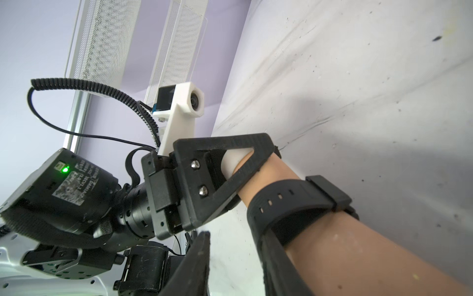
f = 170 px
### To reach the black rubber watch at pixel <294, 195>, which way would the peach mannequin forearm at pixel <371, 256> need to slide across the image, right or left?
left

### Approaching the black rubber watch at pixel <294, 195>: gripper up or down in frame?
up

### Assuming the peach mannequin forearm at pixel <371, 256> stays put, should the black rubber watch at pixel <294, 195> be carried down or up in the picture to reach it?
down

